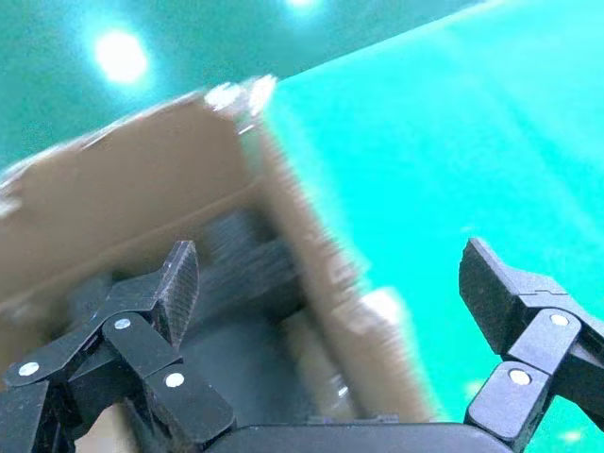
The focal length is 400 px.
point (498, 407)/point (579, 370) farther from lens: point (579, 370)
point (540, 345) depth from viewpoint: 3.8 inches
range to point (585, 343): 4.2 inches
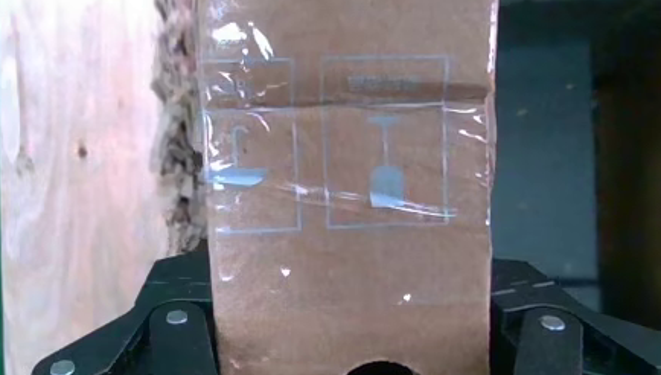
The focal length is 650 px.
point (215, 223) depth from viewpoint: 4.6 inches
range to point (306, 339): 4.8 inches
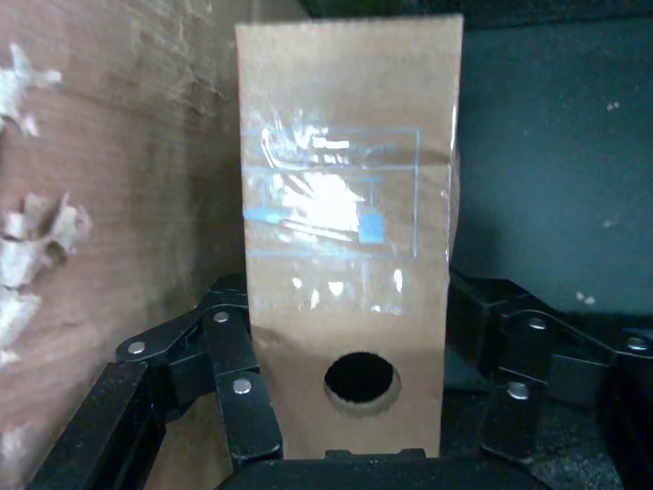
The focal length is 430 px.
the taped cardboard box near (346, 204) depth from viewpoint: 4.5 inches
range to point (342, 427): 5.0 inches
